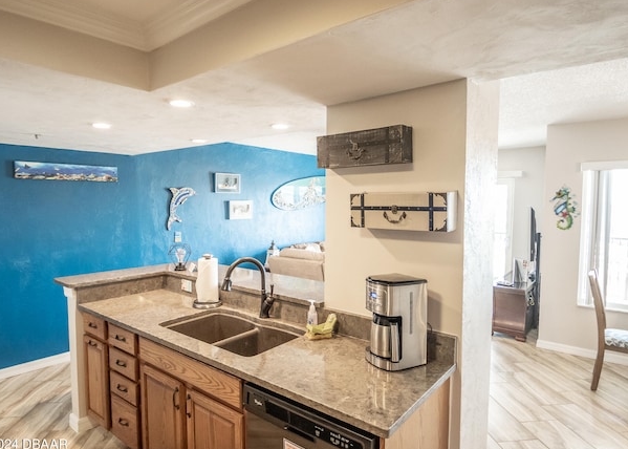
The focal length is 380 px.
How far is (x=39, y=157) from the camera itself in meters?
3.67

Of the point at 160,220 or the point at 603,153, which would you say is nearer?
the point at 603,153

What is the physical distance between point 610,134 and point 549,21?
137 inches

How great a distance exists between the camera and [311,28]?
1.19m

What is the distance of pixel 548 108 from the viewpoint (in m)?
3.28

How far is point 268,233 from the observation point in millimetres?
6123

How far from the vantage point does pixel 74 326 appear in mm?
2653

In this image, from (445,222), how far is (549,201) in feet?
10.4

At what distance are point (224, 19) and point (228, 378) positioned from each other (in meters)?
1.49

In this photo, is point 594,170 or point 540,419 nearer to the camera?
point 540,419

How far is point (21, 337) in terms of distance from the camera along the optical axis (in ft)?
12.1

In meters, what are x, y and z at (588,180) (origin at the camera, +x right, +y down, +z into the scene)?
(2.84, -0.45, 3.95)

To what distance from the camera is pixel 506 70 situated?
1.50 meters

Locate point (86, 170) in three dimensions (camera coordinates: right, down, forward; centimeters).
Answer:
(-236, -56, 396)

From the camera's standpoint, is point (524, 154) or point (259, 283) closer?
point (259, 283)

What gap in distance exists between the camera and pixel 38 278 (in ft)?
12.3

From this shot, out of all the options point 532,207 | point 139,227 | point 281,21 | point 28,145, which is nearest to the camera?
point 281,21

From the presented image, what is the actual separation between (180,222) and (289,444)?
387cm

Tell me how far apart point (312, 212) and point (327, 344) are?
204 inches

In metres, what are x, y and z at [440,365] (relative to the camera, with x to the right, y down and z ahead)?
(0.56, 0.62, 1.67)

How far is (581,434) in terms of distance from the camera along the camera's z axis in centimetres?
262

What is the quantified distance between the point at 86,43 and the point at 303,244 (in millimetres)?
4996

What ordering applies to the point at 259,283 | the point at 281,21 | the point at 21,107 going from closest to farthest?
the point at 281,21, the point at 21,107, the point at 259,283
